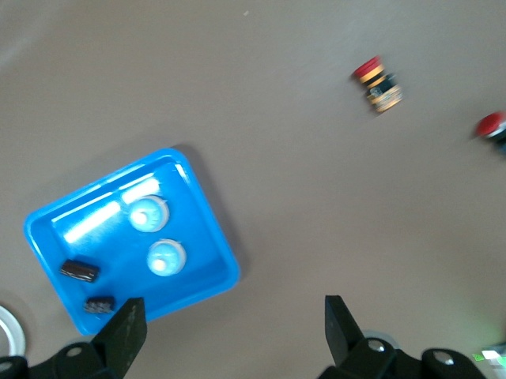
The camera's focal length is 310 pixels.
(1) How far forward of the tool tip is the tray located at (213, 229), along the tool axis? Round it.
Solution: ~35 centimeters
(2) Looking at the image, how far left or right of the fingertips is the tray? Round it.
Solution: 5 centimeters to the left
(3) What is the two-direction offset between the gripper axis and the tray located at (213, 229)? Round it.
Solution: 5 centimeters to the left / 4 centimeters down
